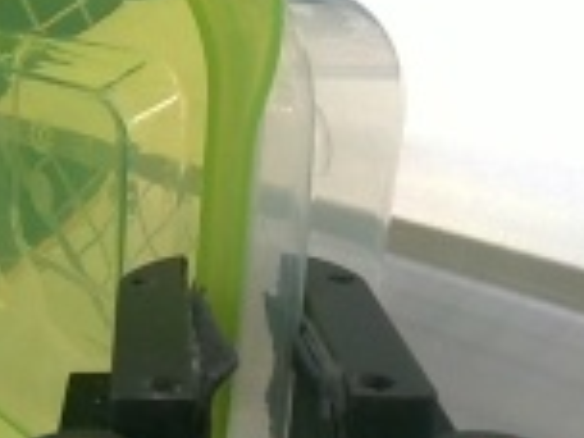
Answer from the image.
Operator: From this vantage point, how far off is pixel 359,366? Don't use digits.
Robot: eighty millimetres
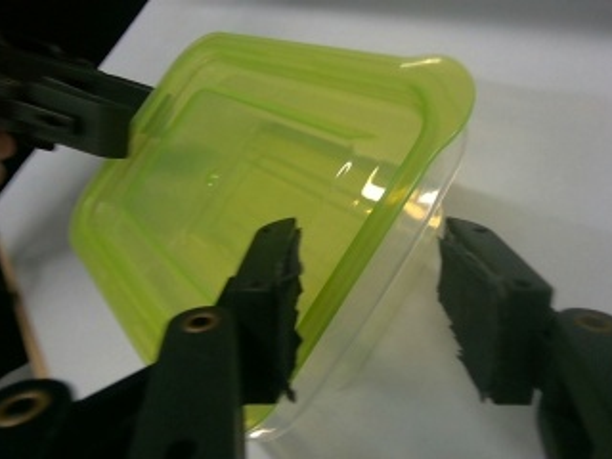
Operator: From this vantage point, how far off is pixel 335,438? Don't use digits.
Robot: one hundred thirty-four millimetres
